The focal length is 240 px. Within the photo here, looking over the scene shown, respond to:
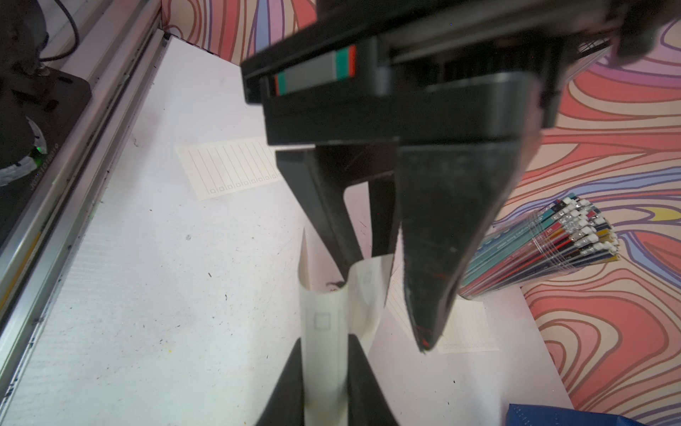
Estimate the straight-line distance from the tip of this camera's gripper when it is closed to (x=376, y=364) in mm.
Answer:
213

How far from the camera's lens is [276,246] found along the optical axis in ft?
0.903

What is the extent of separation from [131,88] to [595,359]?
80.8cm

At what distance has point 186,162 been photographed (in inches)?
10.55

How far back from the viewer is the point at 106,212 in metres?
0.210

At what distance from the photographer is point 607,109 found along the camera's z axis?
1.479 feet

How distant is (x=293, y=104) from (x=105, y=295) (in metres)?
0.216

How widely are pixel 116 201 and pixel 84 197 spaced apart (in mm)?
21

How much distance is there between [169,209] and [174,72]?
195 mm

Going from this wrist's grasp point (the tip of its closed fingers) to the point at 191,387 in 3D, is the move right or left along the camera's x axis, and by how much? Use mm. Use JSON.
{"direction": "left", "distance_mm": 108}

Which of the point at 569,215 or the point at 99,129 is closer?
the point at 99,129

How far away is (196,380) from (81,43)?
0.355 metres

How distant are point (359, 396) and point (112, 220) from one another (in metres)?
0.249

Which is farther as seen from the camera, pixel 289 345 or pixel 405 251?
pixel 289 345

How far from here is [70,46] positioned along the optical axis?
25.9 centimetres

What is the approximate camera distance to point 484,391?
1.090ft

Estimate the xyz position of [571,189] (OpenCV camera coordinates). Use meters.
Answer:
(0.490, -0.043, 0.480)

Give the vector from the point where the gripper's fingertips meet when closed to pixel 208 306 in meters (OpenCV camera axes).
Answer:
(-0.110, 0.028, 0.120)

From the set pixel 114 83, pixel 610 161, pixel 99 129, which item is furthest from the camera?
pixel 610 161

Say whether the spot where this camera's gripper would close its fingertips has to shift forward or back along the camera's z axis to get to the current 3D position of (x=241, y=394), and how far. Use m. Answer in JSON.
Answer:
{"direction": "forward", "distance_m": 0.103}

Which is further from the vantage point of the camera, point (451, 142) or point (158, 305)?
point (158, 305)

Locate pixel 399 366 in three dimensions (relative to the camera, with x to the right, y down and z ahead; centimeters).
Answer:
(8.3, 17.0, 28.3)

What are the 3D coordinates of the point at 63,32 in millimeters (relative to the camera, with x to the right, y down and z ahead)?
(-291, -185, 261)

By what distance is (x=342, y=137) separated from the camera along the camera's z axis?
0.223 feet

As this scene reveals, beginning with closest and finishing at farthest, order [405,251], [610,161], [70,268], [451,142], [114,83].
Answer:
[451,142]
[405,251]
[70,268]
[114,83]
[610,161]

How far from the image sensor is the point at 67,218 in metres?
0.195

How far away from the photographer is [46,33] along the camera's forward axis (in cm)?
24.0
